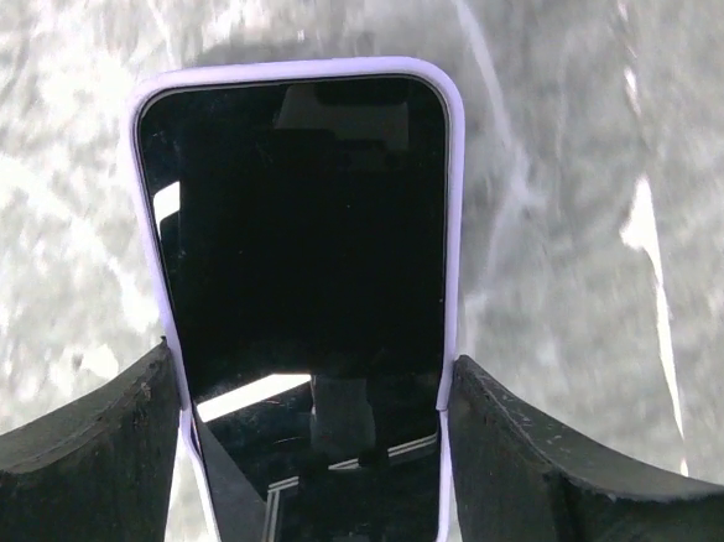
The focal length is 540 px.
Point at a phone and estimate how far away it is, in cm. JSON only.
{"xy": [297, 155], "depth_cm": 11.7}
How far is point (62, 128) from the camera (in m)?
0.146
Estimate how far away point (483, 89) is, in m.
0.139
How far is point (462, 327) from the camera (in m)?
0.173
